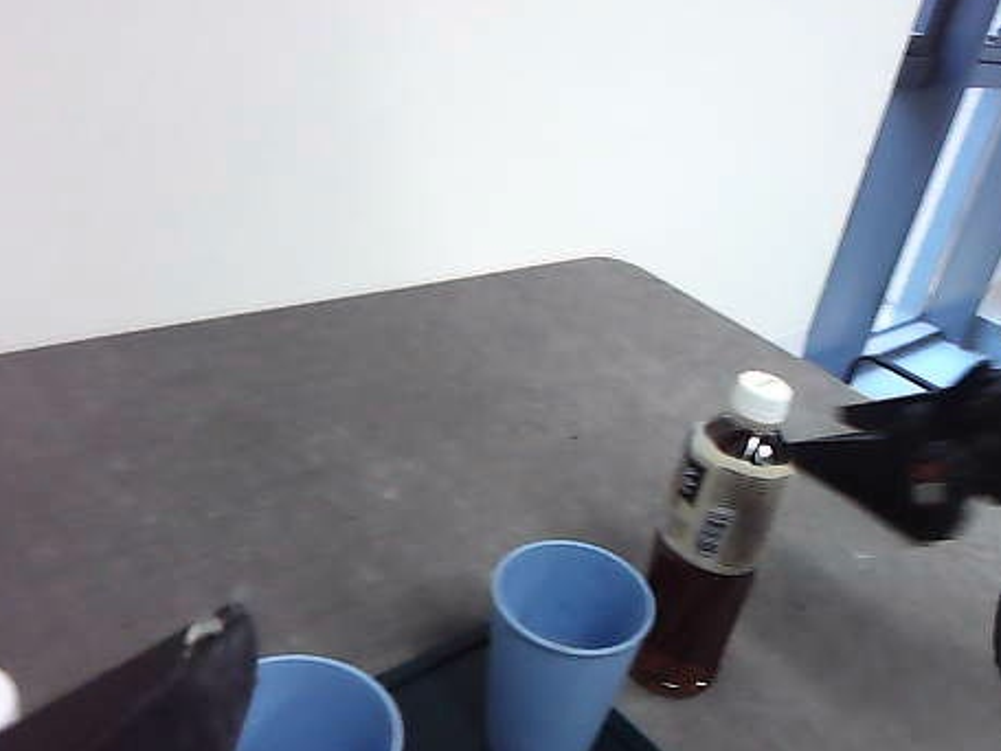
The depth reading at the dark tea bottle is 58.1 centimetres.
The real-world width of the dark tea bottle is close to 6.0 centimetres.
